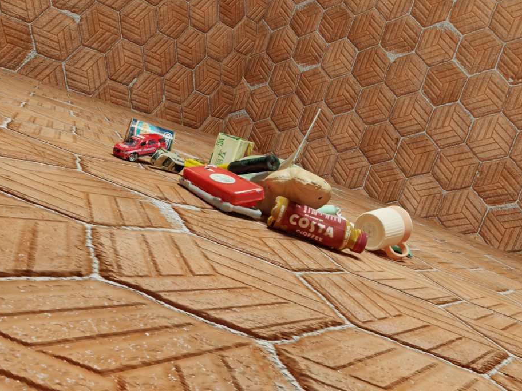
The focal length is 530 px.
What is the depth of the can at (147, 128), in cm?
130.0
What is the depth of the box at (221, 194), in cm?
97.8
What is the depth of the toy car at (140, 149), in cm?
111.7
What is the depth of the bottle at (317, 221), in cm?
92.4
